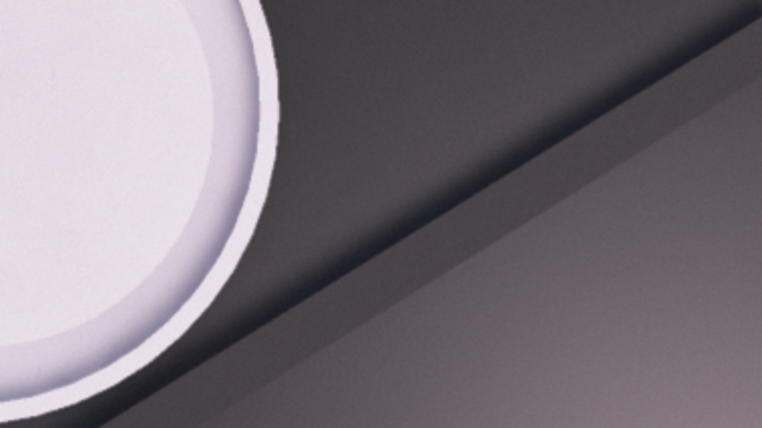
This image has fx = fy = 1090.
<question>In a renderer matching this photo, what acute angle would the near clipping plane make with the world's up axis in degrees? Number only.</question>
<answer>86</answer>
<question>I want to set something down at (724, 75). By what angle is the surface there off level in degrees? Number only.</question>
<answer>0</answer>
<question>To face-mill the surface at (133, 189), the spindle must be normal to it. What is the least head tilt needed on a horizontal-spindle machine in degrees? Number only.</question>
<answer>90</answer>
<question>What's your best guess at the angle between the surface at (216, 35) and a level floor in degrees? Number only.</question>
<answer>28</answer>
